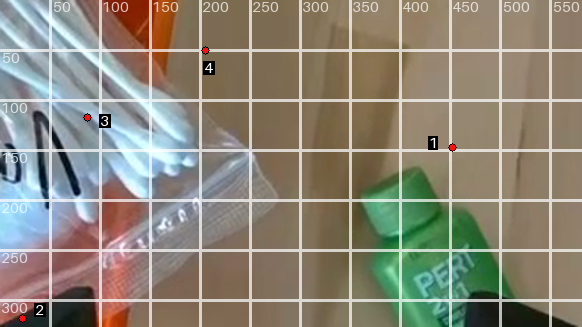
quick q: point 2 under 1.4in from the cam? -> no
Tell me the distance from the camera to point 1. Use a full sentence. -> From the viewpoint of this photo, point 1 is 9.2in away.
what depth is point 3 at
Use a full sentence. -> Relative to the camera, point 3 sits at a depth of 4.6in.
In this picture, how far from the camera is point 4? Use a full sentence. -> The depth at point 4 is 8.1in.
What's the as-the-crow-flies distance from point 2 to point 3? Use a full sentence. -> Between point 2 and point 3, the distance is 1.9in.
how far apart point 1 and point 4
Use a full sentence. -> From point 1 to point 4 it is 4.0in.
